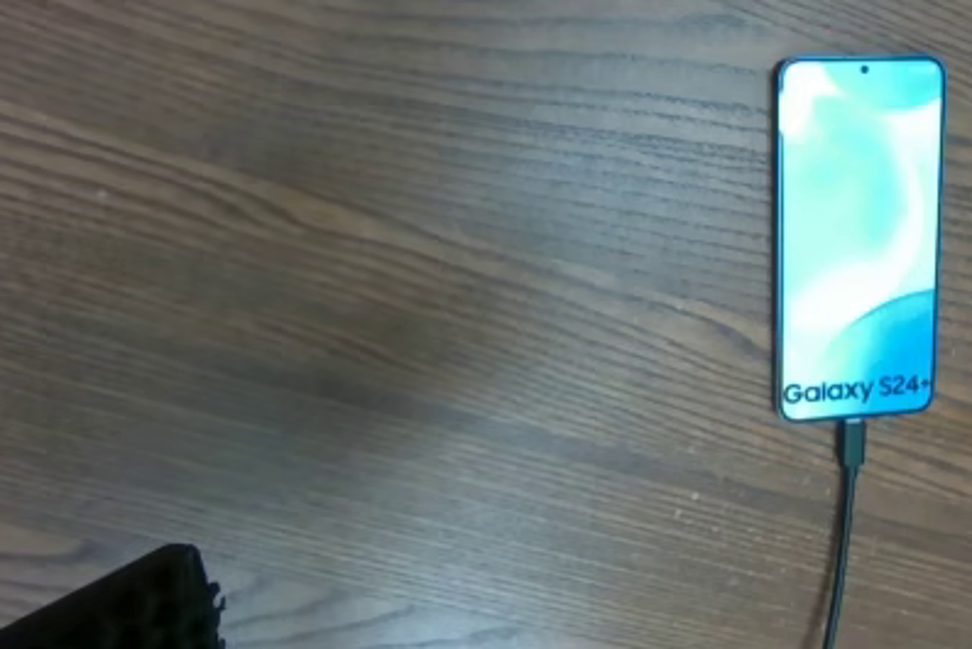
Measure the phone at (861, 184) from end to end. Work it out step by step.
Actual size ≈ 15.7 cm
Endpoints: (861, 57), (861, 417)
Size in pixels = 417 − 57 = 360 px
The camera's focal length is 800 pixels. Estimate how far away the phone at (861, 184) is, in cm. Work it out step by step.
Depth = focal length × actual size / size in pixels = 800 × 15.7 / 360 = 34.9 cm
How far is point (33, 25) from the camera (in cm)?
28.8
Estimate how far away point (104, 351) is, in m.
0.311
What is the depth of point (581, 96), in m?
0.325
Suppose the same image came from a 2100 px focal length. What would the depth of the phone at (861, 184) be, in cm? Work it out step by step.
Depth = focal length × actual size / size in pixels = 2100 × 15.7 / 360 = 91.6 cm
